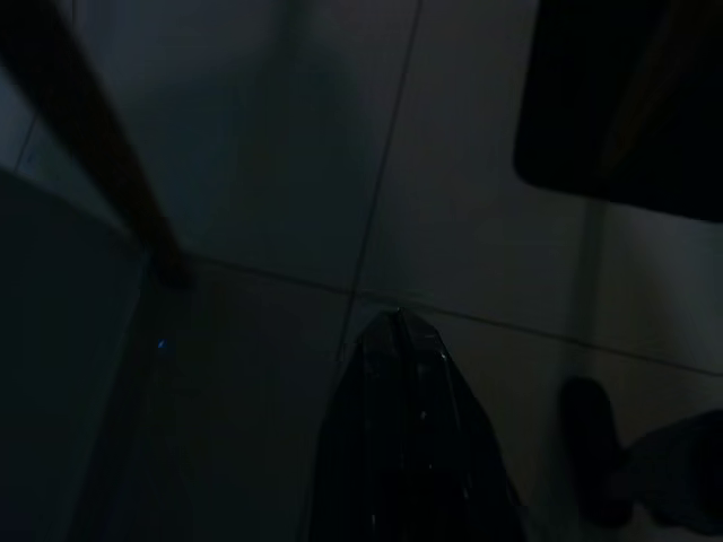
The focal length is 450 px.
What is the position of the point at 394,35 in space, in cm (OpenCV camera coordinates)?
(6.0, -40.8, 77.8)

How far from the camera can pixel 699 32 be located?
1.349 ft

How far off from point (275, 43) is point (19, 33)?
0.623 metres

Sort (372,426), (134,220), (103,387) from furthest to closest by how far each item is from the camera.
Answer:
(103,387) → (134,220) → (372,426)

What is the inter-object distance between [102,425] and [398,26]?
78.1 centimetres

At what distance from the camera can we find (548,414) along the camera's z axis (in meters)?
0.656

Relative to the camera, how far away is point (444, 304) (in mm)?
686

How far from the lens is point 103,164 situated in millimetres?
364

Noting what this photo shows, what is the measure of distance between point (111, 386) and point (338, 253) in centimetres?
36.9

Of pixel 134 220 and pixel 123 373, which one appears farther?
pixel 123 373

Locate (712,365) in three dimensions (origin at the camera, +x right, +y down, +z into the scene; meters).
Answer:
(0.534, 0.142, 0.677)

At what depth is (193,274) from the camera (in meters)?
0.697

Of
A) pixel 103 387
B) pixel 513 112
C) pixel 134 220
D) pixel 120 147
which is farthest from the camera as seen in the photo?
pixel 513 112

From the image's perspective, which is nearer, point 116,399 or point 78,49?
point 78,49

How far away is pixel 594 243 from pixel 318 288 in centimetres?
44.1

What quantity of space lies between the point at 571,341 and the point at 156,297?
62.6 centimetres

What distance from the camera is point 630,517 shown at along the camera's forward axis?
0.606 m

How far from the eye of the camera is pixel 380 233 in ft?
2.323

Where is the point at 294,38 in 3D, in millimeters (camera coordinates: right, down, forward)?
(-118, -414, 801)

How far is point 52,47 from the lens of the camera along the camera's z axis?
26.9 centimetres

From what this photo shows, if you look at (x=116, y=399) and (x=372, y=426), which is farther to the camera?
(x=116, y=399)

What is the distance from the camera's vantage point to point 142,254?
60.8 cm

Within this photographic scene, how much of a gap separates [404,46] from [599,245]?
461mm
